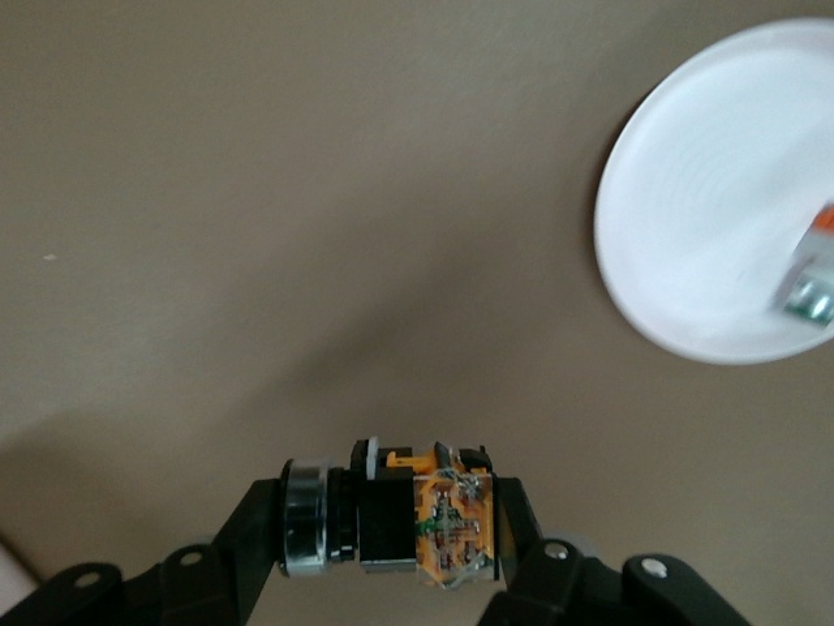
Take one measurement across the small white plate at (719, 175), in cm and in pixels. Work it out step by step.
Physical span ≈ 18.2 cm
Edges: (714, 44), (714, 361)
Span in pixels = 361 − 44 = 317 px
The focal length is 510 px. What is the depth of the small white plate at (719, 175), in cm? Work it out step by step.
Distance = focal length × physical span ÷ span in pixels = 510 × 18.2 ÷ 317 = 29.3 cm
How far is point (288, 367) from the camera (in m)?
0.350
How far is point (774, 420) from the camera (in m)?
0.342
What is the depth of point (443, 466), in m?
0.155
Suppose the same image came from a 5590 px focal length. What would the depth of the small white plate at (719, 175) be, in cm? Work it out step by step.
Distance = focal length × physical span ÷ span in pixels = 5590 × 18.2 ÷ 317 = 320.9 cm
